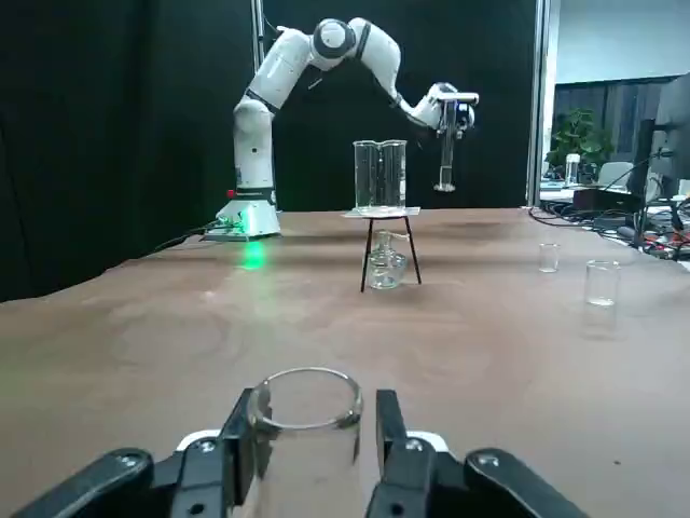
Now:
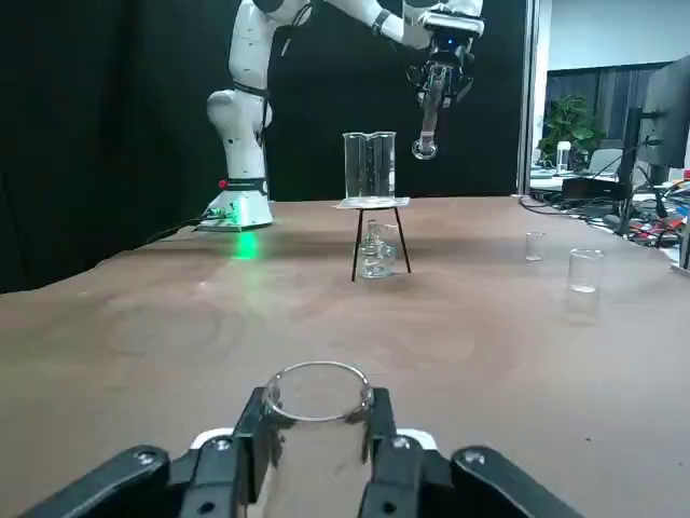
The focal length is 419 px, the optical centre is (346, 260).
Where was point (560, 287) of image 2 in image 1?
[576, 300]
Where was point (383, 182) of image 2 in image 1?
[393, 192]
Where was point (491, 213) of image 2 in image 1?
[501, 224]
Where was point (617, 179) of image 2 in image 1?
[628, 191]
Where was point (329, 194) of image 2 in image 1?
[339, 204]
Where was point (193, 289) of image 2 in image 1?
[199, 299]
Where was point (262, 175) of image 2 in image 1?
[271, 184]
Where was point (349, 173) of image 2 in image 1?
[360, 182]
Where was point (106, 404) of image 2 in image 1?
[107, 416]
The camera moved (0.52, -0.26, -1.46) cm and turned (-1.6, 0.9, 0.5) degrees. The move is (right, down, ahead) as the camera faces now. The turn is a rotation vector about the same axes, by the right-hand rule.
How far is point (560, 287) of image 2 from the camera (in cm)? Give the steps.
Match in image 1: (576, 300)
Lens distortion: small
Corrected for the turn = (576, 300) rotated by (1.6, -0.9, -0.5) degrees = (567, 286)
Disparity in x = 567 - 560 = 7 px, too small to triangulate
Depth by eye: about 66.1 cm
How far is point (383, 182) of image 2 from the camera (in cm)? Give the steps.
Match in image 1: (393, 192)
Lens distortion: small
Corrected for the turn = (393, 192) rotated by (1.6, -0.9, -0.5) degrees = (386, 180)
Disparity in x = 386 - 383 = 3 px, too small to triangulate
Depth by eye: about 71.6 cm
